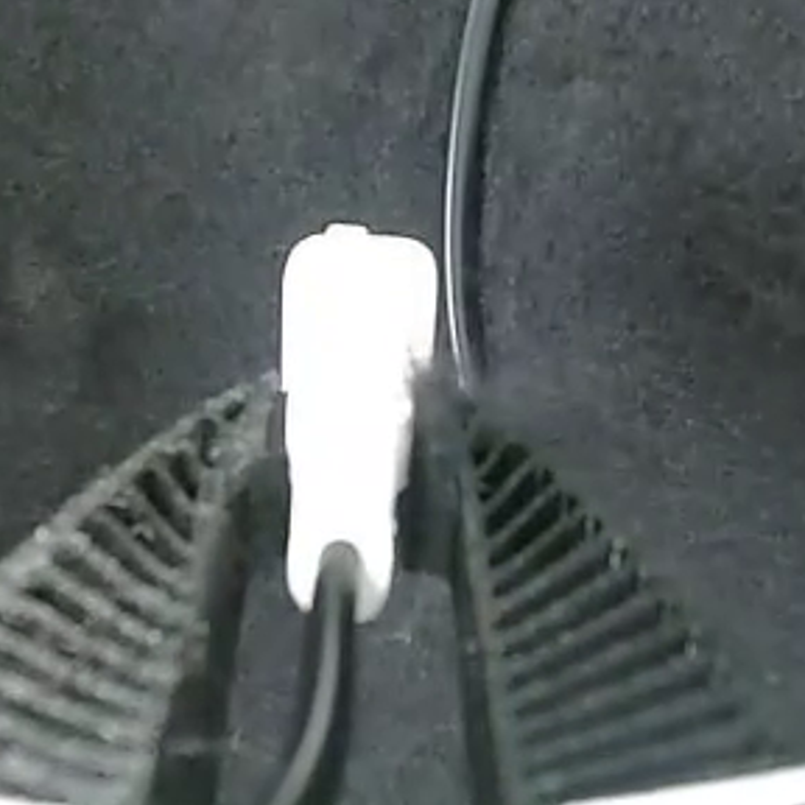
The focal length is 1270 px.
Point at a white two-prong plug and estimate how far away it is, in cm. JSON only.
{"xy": [356, 389], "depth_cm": 12.2}
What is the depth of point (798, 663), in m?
0.181
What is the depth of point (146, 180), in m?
0.186
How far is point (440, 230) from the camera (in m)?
0.182
